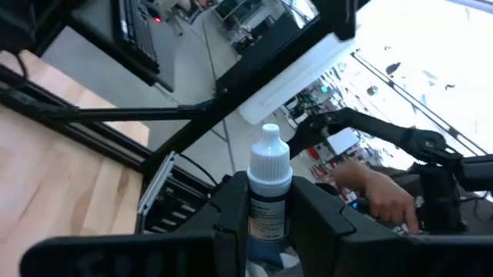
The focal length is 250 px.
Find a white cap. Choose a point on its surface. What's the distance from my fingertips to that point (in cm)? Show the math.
Where the fingertips would meet: pixel (271, 184), depth ≈ 11.0 cm
White cap: pixel (269, 171), depth ≈ 9.1 cm
Ahead = object depth - fingertip depth = 9.1 - 11.0 = -1.9 cm
Right of the fingertips ≈ -0.2 cm
Down from the fingertips ≈ -0.8 cm
Straight-line distance = √(ahead² + right² + down²) = √((-1.9)² + (-0.2)² + (-0.8)²) = 2.1 cm
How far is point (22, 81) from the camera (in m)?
0.466
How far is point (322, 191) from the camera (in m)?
0.086
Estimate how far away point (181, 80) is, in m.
3.310
